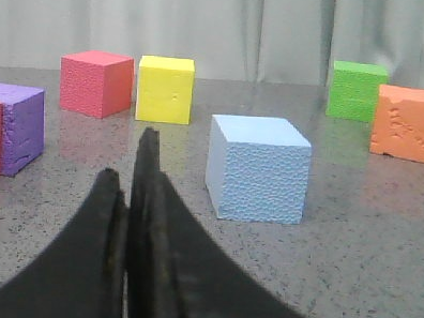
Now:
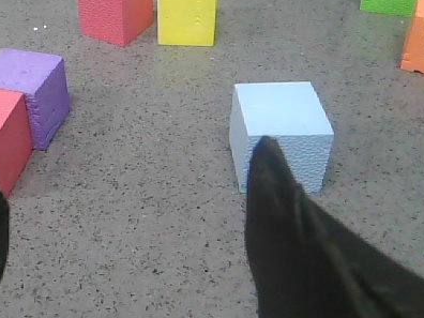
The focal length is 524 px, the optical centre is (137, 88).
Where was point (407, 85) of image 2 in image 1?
[378, 162]
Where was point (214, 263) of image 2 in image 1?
hidden
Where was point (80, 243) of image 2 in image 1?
[43, 243]
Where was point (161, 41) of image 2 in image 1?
[138, 116]
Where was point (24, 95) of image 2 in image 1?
[2, 105]
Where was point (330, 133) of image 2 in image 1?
[308, 146]
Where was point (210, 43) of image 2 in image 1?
[186, 121]
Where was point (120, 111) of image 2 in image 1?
[94, 157]
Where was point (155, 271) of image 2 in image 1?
hidden
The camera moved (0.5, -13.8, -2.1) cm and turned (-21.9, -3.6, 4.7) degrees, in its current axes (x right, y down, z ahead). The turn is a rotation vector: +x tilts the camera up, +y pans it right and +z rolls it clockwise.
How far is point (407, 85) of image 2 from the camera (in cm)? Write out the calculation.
Match in image 1: (378, 162)
Lens distortion: small
Without the rotation = (378, 162) rotated by (21.9, 3.6, -4.7) degrees = (424, -65)
Disparity in y = -65 - 85 = -150 px
Pixels from centre = -65 - 88 = -153 px
Depth = (focal length · move down - pixels from centre · move ahead) / disparity = (524 · (-13.8) - (-153) · (-2.1)) / (-150) = (-7231.2 - 321.3) / (-150) = -7552.5 / (-150) = 50.4 cm
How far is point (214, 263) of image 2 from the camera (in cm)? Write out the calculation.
Match in image 1: hidden, so can't triangulate
Depth ≈ 35.0 cm
